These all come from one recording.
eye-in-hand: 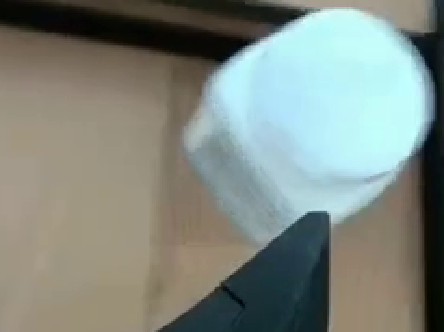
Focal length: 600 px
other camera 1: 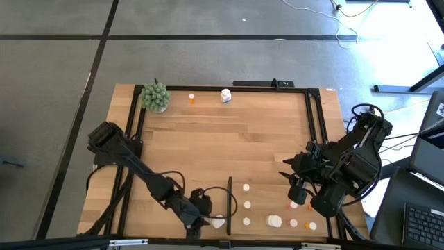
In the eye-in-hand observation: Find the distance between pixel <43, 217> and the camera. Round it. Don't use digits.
twenty centimetres

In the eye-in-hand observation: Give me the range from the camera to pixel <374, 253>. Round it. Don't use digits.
twenty-two centimetres

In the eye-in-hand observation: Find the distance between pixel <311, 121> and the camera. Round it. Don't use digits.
thirteen centimetres

